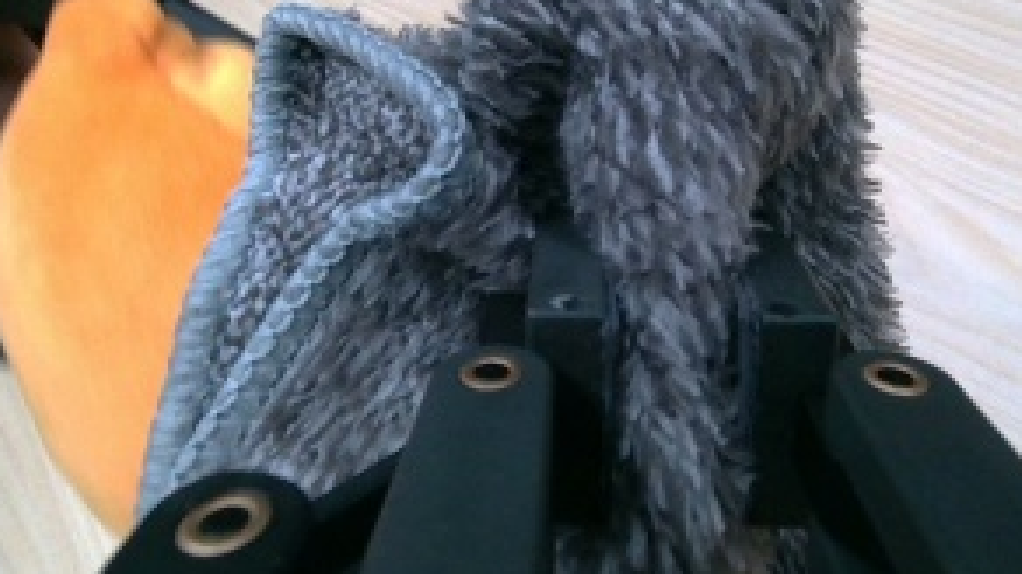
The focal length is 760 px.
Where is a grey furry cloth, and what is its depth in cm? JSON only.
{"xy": [631, 92], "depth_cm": 8.1}
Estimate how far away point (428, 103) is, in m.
0.089
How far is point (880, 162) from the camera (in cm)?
23.4
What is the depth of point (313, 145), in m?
0.096
